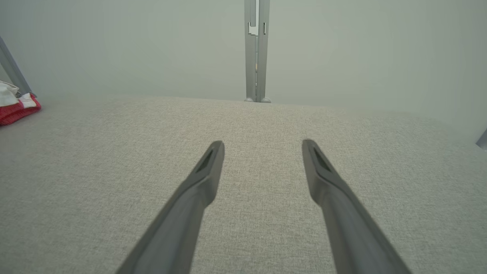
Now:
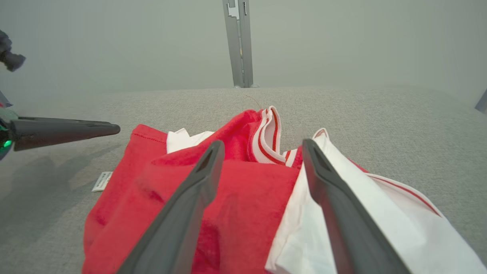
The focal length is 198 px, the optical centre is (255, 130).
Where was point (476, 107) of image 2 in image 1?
[478, 141]
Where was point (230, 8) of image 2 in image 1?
[251, 27]
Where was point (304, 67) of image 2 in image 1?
[315, 86]
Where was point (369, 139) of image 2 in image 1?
[371, 163]
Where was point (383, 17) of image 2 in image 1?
[393, 47]
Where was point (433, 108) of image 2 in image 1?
[434, 140]
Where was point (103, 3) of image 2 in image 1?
[134, 10]
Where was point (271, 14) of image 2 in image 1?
[288, 35]
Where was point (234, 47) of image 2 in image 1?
[250, 62]
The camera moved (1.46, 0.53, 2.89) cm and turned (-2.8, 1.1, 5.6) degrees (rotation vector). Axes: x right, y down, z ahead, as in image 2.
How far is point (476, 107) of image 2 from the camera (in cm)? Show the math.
In image 1: (478, 141)
Lens distortion: too large to triangulate
Depth ≈ 77.1 cm
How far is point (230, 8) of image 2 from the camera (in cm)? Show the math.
In image 1: (251, 27)
Lens distortion: small
Corrected for the turn = (251, 27) rotated by (2.8, -1.1, -5.6) degrees = (236, 15)
Shift in y = 15 − 8 = 7 px, too small to triangulate
Depth ≈ 59.5 cm
